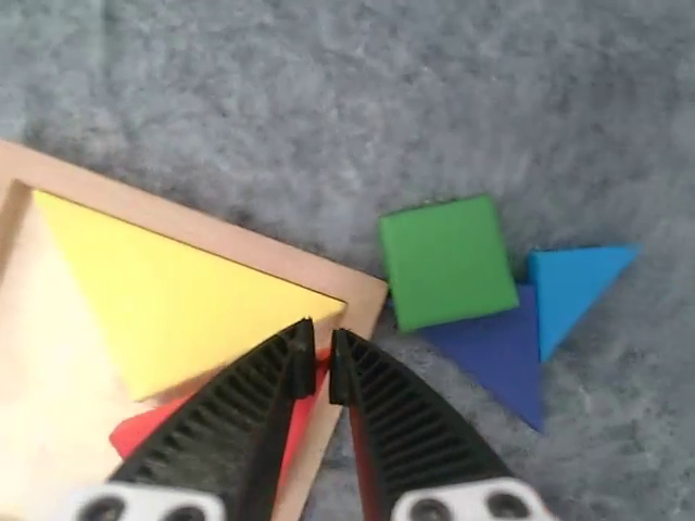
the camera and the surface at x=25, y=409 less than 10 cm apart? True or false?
False.
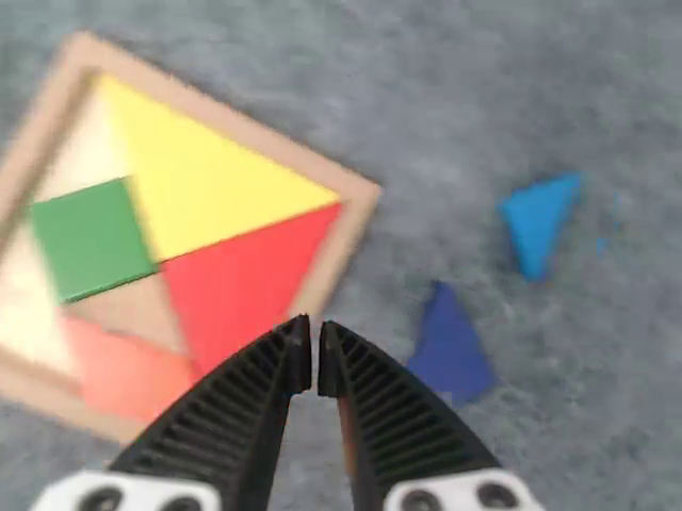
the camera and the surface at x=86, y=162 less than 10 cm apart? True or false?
False.
